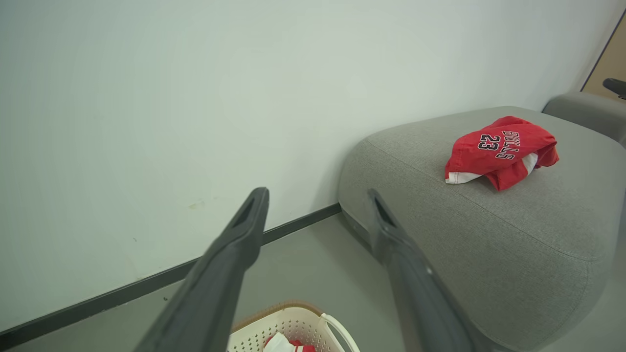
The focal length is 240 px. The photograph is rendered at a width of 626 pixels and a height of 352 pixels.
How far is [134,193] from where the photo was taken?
1.392 feet

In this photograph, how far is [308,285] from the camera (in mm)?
603

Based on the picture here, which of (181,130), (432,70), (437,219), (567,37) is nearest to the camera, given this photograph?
(181,130)

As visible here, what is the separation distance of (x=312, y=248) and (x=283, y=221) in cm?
11.8

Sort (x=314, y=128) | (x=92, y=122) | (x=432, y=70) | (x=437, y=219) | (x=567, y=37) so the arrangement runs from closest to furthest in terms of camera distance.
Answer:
(x=92, y=122), (x=437, y=219), (x=314, y=128), (x=432, y=70), (x=567, y=37)

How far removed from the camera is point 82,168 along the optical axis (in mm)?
356

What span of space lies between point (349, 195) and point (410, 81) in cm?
38.1

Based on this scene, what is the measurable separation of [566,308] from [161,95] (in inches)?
28.85

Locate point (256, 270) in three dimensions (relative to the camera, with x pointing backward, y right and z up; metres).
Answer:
(-0.617, -0.158, -0.221)

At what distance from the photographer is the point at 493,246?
15.80 inches

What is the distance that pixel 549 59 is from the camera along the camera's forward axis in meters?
1.211

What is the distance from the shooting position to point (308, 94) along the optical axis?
1.709ft

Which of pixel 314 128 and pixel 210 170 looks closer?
pixel 210 170

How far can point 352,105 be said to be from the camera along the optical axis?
609mm

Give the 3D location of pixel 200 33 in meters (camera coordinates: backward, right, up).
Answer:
(-0.354, -0.182, 0.241)

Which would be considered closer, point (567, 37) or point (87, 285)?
point (87, 285)

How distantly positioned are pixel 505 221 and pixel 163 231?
0.669 m

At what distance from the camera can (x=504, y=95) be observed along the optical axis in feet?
3.679

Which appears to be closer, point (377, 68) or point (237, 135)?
point (237, 135)

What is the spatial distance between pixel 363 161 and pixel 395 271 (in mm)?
533

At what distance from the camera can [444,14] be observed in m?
0.604

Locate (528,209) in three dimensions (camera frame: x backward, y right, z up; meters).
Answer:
(-0.401, 0.373, -0.038)

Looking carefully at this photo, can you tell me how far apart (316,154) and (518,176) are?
43.1 cm
